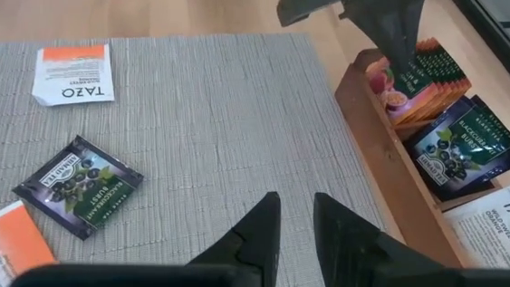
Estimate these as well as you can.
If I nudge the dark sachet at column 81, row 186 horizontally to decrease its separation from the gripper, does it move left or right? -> right
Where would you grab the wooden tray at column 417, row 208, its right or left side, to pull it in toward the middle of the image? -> left
